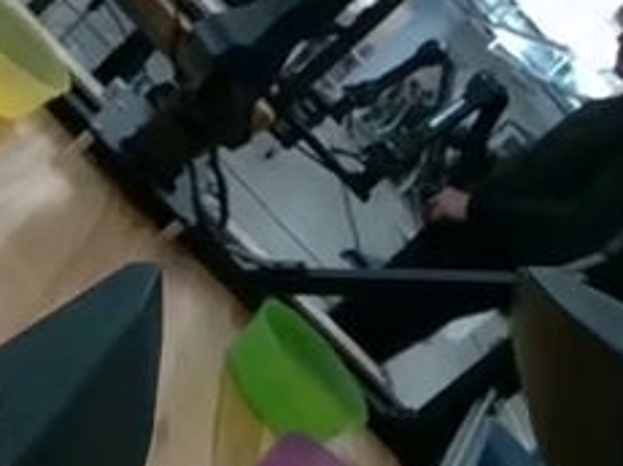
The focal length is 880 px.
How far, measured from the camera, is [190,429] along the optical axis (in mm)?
543

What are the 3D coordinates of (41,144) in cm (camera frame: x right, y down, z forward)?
(-20.8, -6.9, 66.1)

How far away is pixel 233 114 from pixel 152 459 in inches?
13.53

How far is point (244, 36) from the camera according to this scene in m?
0.709

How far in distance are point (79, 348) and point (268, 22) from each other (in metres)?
0.652

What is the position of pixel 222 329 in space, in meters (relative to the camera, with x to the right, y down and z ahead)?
(-0.072, 0.076, 0.706)

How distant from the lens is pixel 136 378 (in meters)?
0.093

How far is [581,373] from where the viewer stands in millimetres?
90

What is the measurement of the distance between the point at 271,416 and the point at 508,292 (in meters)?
0.273

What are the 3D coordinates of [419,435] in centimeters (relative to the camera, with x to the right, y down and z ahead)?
(10.0, 18.8, 84.2)

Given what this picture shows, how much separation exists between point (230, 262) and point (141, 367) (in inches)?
26.72

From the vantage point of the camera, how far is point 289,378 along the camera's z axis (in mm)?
647

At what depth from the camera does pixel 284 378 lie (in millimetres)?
647

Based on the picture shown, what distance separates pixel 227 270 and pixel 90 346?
0.694 m

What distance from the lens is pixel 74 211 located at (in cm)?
62.5

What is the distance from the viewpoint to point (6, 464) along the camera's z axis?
2.44 inches

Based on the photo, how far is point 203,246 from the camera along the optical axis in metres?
0.766
